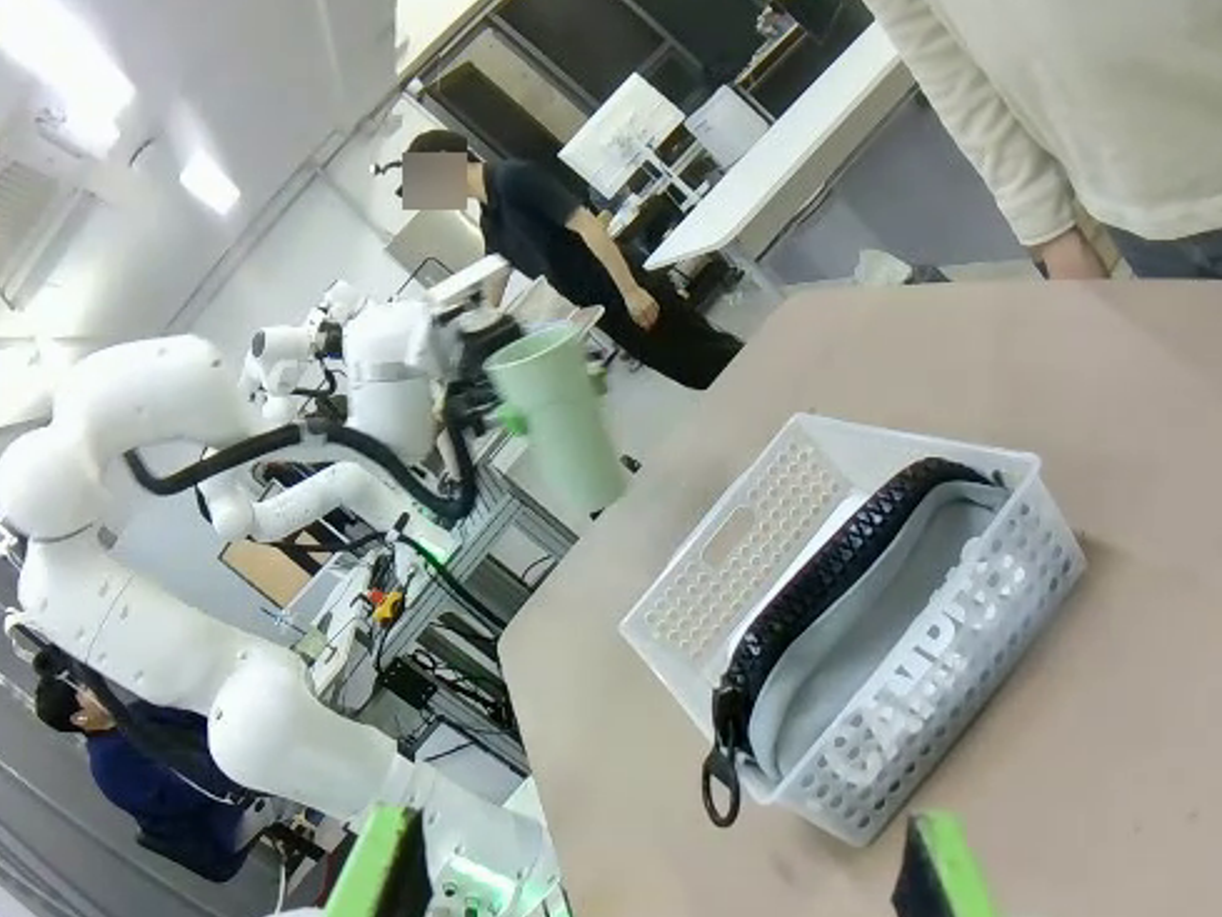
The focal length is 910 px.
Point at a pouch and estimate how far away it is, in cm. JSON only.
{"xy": [858, 608], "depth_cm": 44.1}
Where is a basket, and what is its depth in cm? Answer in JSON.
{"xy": [748, 555], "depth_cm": 67.4}
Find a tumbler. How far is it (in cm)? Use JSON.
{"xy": [561, 421], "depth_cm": 78.6}
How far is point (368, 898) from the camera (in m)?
0.12
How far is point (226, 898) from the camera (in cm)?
349.5
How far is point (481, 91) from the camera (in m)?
5.50
